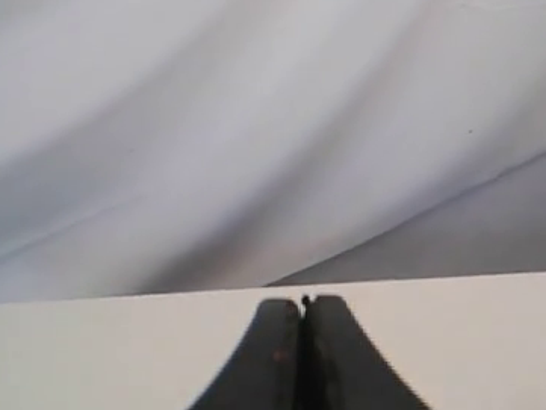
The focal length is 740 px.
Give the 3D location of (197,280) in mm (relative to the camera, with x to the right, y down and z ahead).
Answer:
(-104, 104, 1036)

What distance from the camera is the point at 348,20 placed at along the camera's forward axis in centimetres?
91.0

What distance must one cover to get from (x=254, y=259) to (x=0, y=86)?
0.40 m

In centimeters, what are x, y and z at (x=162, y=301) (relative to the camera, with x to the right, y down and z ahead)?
(-10.8, 9.5, 73.9)

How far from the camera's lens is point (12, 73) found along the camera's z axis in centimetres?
95.9

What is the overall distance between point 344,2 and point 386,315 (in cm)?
42.0

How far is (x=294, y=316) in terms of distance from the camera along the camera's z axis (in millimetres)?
108

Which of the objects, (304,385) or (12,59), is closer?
(304,385)

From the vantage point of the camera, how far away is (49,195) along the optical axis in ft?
3.30

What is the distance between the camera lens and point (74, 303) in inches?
29.89

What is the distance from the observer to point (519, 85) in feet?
3.04

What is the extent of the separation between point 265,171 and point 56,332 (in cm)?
36.7

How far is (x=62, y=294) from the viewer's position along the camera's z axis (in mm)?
1053

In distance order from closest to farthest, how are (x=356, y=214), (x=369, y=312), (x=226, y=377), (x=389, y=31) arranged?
(x=226, y=377) → (x=369, y=312) → (x=389, y=31) → (x=356, y=214)

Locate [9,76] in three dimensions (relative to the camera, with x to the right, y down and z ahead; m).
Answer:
(-0.335, -0.164, 0.960)

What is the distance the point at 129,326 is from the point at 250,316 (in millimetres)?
113

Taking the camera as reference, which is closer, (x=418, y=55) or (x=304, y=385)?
(x=304, y=385)

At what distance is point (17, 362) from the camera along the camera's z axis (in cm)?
66.2

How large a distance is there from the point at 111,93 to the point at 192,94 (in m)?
0.10

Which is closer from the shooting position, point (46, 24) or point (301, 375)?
point (301, 375)

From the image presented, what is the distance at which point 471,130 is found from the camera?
0.95 m

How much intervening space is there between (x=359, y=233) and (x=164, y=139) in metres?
0.29

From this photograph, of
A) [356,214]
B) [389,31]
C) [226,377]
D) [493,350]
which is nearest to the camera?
[226,377]
